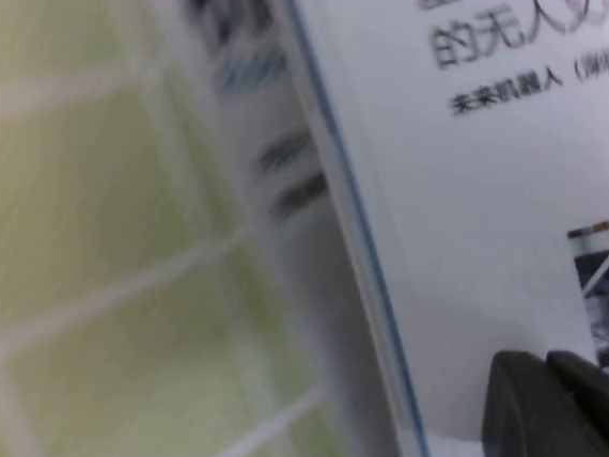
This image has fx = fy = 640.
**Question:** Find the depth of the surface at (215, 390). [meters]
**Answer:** 0.170m.

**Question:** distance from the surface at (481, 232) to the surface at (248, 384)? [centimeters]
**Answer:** 8.5cm.

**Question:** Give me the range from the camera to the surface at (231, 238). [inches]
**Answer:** 7.2in.

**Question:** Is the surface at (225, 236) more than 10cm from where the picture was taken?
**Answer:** Yes.

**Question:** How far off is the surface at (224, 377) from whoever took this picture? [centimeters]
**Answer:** 17.2cm.

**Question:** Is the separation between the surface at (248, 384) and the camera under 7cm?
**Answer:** No.

